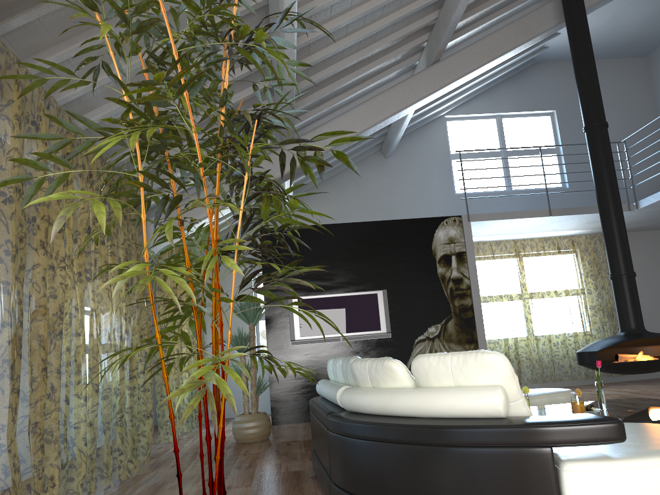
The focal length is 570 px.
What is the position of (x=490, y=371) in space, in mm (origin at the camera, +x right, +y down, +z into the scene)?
(647, 499, 2298)

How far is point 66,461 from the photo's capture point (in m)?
6.51

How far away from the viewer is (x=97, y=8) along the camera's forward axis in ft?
6.38

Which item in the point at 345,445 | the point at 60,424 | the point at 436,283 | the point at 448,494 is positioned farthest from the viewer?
the point at 436,283

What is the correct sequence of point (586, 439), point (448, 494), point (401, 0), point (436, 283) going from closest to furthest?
point (586, 439) < point (448, 494) < point (401, 0) < point (436, 283)

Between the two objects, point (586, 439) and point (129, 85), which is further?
point (586, 439)

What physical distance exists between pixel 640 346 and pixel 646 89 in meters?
6.44

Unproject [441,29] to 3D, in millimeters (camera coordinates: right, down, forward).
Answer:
(1199, -2332, 6127)

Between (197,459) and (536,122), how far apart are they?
328 inches

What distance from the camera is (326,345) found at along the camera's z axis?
298 inches

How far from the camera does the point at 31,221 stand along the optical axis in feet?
23.3

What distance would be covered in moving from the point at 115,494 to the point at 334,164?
6.35 meters

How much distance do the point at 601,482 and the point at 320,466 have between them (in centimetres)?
188

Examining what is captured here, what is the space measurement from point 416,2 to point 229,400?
505 cm

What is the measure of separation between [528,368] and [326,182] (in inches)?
303

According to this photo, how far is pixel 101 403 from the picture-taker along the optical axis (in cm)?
759

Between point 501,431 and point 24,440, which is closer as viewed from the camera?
point 501,431

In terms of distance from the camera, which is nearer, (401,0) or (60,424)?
(401,0)

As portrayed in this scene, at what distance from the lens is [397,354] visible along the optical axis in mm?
7620

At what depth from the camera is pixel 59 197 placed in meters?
1.64

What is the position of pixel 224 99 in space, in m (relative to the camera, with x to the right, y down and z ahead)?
(-0.39, -0.55, 2.12)

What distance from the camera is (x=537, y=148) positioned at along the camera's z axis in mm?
10294

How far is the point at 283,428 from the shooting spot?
22.6 feet
